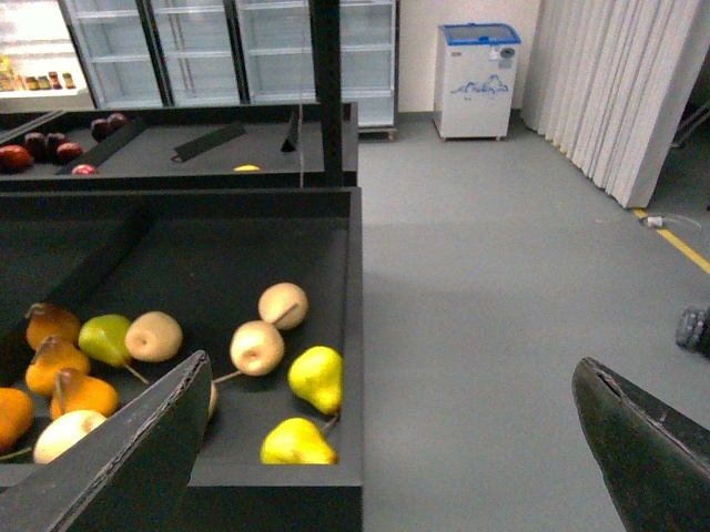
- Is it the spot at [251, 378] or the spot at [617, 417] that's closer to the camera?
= spot at [617, 417]
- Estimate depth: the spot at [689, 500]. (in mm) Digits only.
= 70
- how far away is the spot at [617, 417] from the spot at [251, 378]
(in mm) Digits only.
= 611
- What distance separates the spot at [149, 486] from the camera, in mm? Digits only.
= 76
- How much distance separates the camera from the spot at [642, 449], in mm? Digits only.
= 78
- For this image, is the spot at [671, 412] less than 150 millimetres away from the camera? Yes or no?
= yes
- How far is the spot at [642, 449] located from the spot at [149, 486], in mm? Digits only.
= 88
